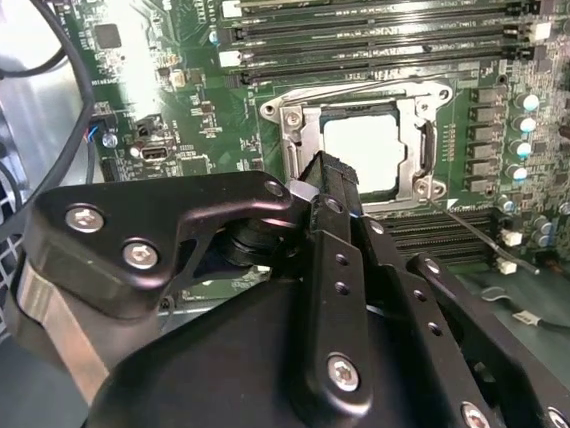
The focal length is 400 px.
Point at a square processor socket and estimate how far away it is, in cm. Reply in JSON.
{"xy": [376, 126], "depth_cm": 21.3}
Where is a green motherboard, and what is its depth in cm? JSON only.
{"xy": [229, 66], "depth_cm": 18.8}
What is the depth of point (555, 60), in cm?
21.1
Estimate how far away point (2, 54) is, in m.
0.208
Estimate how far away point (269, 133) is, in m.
0.220
